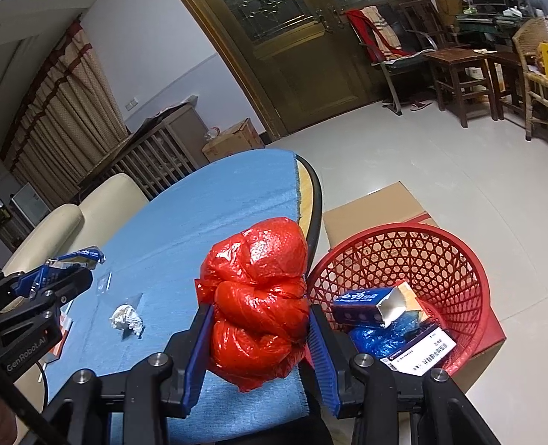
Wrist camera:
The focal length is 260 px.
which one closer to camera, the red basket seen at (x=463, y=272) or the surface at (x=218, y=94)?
That's the red basket seen at (x=463, y=272).
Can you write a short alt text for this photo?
Robot grippers hold a shiny red package over a blue-covered table beside a basket of packaged items.
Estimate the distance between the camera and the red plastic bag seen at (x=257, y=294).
Roughly 9.5 cm.
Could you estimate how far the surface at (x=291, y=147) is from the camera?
The depth is 237.5 cm.
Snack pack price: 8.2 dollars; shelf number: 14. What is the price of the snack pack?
The snack pack costs 8.2 dollars.
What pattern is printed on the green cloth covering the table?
The cloth is blue, and looks plain.
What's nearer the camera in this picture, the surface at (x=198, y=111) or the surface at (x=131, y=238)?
The surface at (x=131, y=238) sits closer.
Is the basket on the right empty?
No, it has several packaged items inside.
